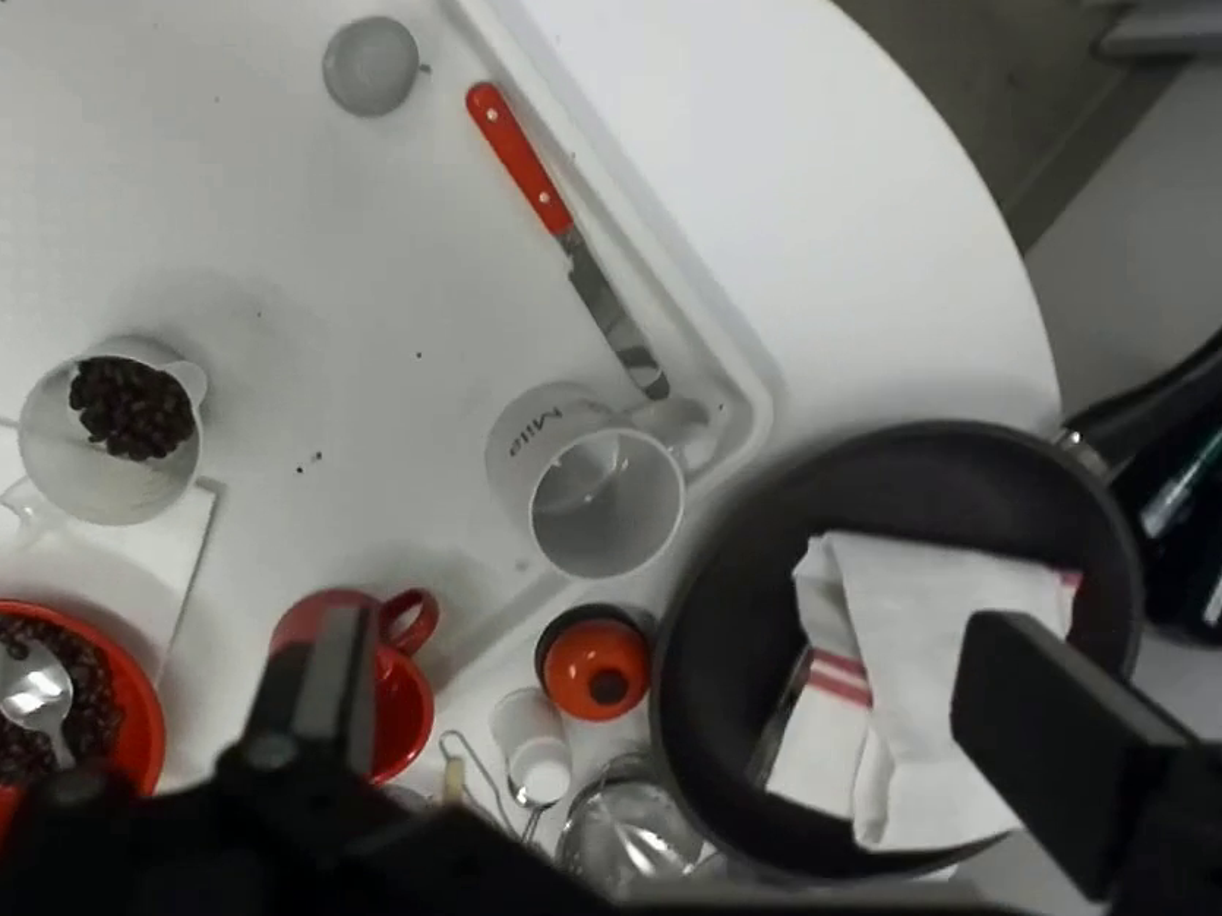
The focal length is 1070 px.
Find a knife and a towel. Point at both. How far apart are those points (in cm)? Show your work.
Knife: pixel (486, 100), depth ≈ 54.2 cm
Towel: pixel (875, 770), depth ≈ 58.6 cm
Gap in the image plane ≈ 40.9 cm
Depth gap = 58.6 − 54.2 = 4.4 cm
Distance = √(gap in the image plane² + depth gap²) = √(40.9² + 4.4²) = 41.1 cm
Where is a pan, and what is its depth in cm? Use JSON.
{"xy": [966, 485], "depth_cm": 61.5}
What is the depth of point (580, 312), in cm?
59.8
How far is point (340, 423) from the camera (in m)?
0.59
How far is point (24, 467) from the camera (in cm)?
57.9
